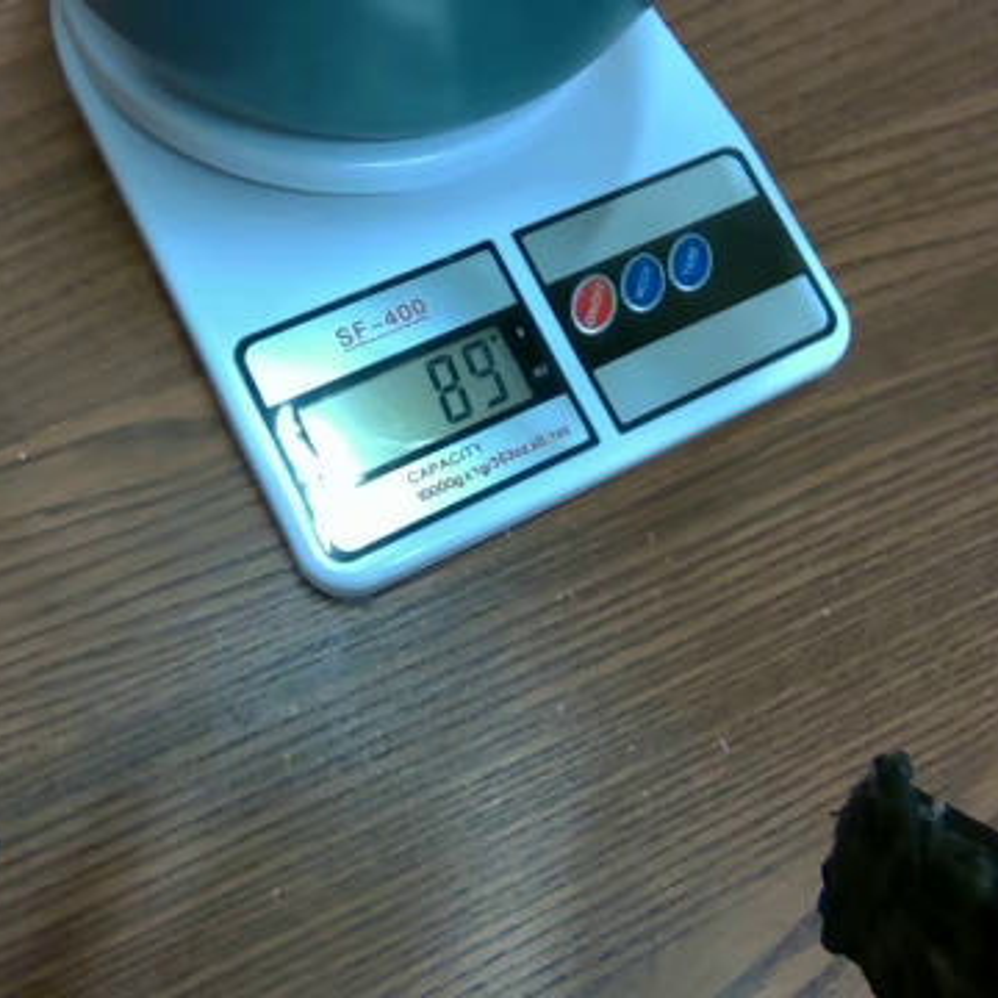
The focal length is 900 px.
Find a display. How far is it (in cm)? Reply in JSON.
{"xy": [456, 386], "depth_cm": 20.6}
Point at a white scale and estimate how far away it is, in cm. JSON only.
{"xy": [492, 303], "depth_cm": 21.2}
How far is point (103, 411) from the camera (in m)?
0.215
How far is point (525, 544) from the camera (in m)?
0.214
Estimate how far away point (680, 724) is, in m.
0.204
